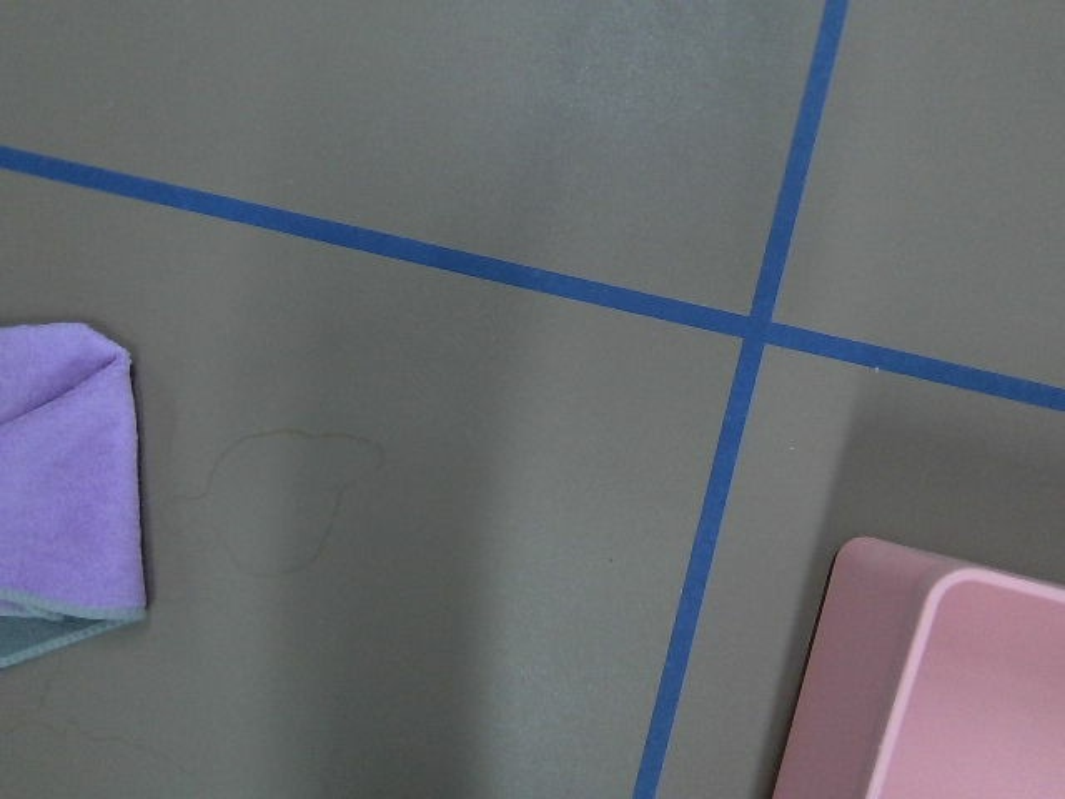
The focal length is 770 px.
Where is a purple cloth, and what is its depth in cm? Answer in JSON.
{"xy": [72, 570], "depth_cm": 34.5}
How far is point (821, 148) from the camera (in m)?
0.35
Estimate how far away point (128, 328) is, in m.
0.36
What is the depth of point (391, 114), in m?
0.35
